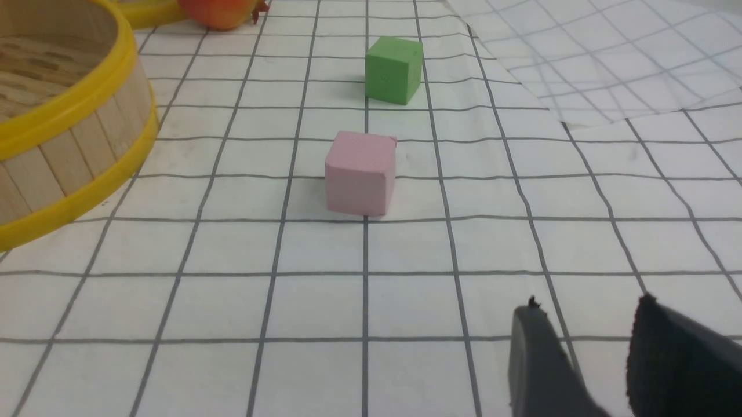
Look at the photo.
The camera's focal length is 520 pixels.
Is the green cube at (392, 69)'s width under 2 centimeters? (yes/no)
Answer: No
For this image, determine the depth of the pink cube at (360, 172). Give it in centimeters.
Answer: Approximately 28 centimeters
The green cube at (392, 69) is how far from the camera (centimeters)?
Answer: Approximately 37 centimeters
